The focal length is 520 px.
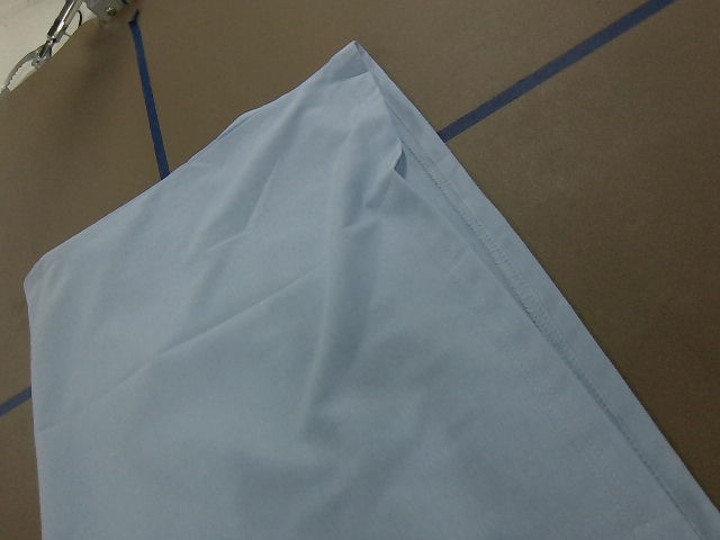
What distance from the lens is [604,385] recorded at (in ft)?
0.790

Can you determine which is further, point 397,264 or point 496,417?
point 397,264

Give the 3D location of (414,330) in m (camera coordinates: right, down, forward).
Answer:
(0.030, 0.035, 0.290)

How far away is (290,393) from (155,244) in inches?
7.14

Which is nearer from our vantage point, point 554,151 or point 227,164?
point 554,151

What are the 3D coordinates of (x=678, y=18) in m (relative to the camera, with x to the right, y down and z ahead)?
(0.178, -0.140, 0.291)

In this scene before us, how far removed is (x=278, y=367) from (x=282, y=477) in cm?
6.3

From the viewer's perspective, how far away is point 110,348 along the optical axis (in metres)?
0.388

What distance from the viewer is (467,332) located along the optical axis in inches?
10.92

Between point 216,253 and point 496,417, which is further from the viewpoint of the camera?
point 216,253

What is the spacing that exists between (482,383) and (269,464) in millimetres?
131

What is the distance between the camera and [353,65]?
38.5 cm

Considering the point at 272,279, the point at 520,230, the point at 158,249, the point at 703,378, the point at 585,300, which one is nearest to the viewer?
the point at 703,378

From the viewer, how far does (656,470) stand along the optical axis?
0.725 feet

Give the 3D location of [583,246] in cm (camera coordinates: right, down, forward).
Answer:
(11.4, -1.1, 26.8)

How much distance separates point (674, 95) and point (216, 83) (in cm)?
34.8

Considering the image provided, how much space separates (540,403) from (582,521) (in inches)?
2.06

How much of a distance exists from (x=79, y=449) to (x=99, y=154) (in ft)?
0.884

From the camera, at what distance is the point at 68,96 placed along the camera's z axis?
55.5cm

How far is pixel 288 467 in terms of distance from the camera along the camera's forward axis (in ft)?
0.961

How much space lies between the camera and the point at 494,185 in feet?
0.993

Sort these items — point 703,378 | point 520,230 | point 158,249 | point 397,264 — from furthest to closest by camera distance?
point 158,249, point 397,264, point 520,230, point 703,378

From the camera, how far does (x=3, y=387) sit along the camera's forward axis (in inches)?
16.78
